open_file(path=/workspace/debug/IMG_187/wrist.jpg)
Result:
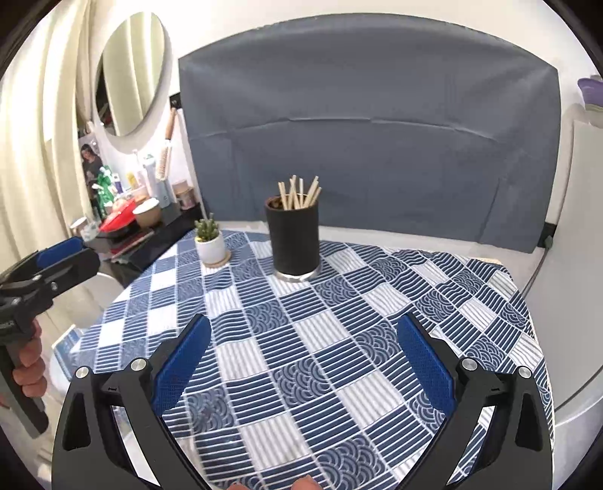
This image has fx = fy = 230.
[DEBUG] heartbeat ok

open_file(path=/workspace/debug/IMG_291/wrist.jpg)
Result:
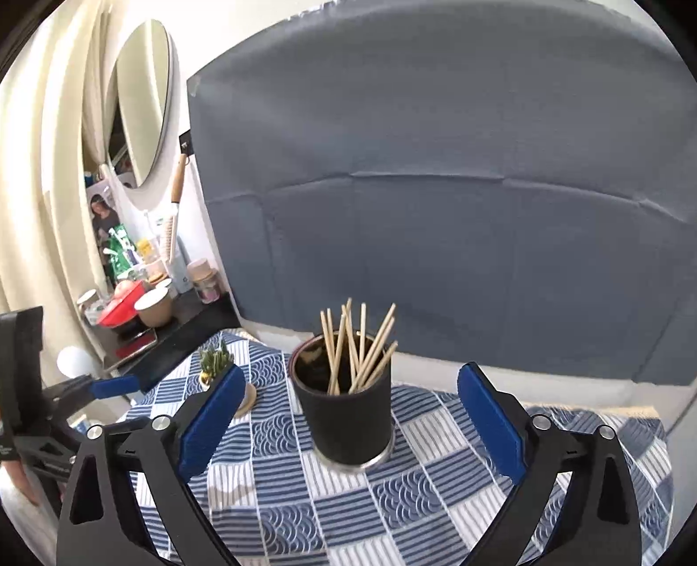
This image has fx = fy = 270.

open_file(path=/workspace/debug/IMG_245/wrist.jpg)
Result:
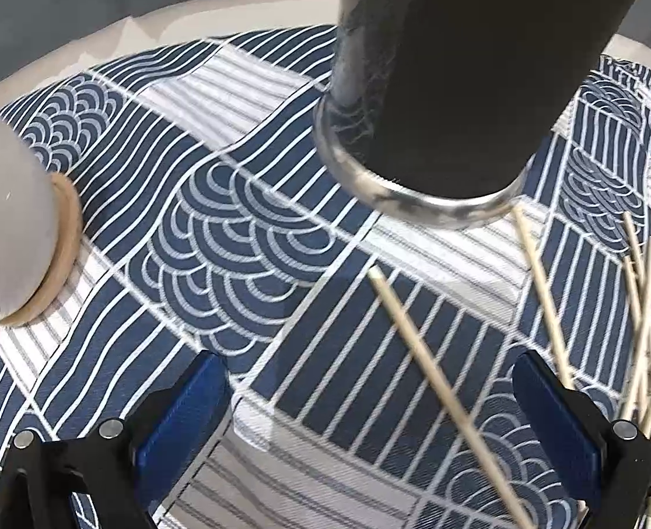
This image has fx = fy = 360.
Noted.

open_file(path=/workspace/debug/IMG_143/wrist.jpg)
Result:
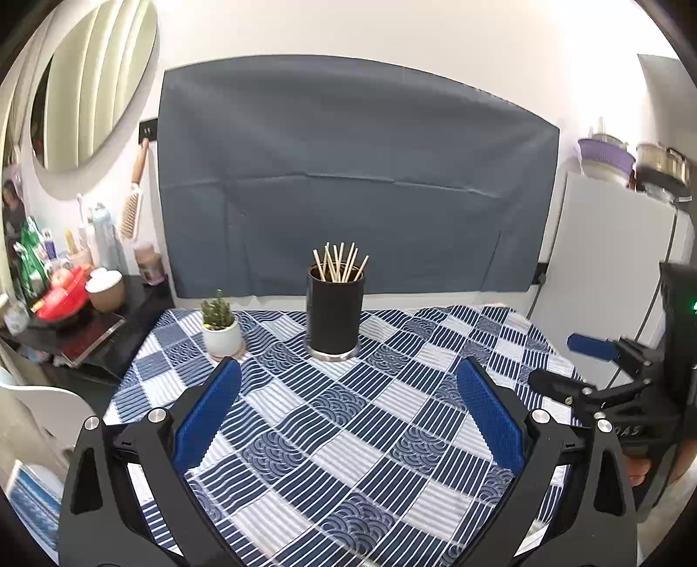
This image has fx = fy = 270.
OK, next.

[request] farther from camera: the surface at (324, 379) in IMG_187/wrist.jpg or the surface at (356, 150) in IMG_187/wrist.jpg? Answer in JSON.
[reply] {"answer": "surface at (356, 150) in IMG_187/wrist.jpg"}
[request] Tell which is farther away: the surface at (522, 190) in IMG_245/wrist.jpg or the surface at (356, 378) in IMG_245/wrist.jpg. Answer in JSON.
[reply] {"answer": "surface at (522, 190) in IMG_245/wrist.jpg"}
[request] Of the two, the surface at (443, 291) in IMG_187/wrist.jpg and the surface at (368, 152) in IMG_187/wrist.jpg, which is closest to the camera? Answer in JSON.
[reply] {"answer": "surface at (443, 291) in IMG_187/wrist.jpg"}
